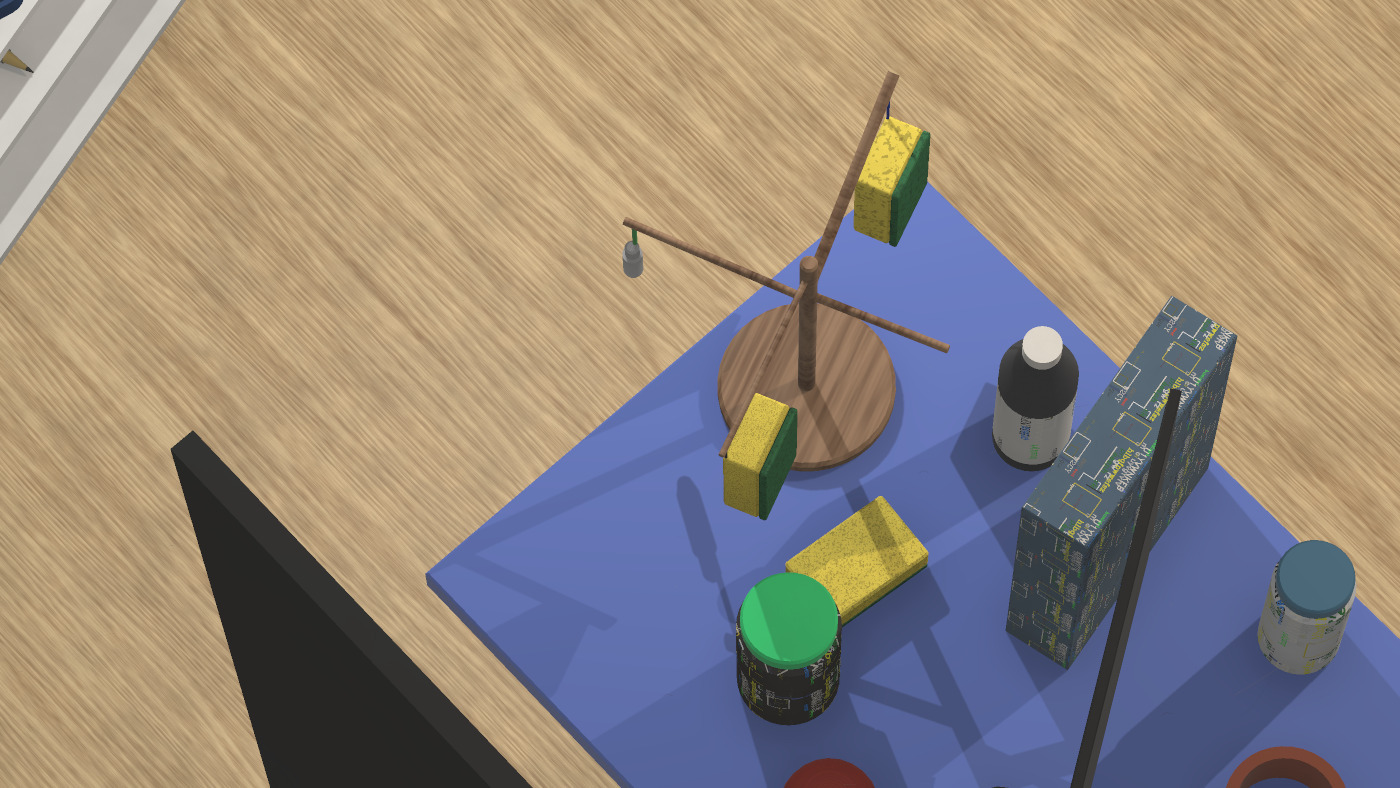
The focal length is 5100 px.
How far away from the viewer does the sponge at (862,558) sit? I need it in m. Answer in JSON.
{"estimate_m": 3.93}
I want to know how far the plug at (632,260) is from the sponge at (862,558). I need it in m. Answer in JSON.
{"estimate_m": 0.29}
Please compute the straight-line distance between the jar at (788,649) and the surface at (805,560). I need it in m. Answer in JSON.
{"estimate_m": 0.16}
Checking: how far is the jar at (788,649) from my camera right now? I need it in m. Answer in JSON.
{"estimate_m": 3.78}
Where along the depth axis is the surface at (1052,342), counting from the camera? I need it in m. Answer in JSON.
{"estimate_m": 3.82}
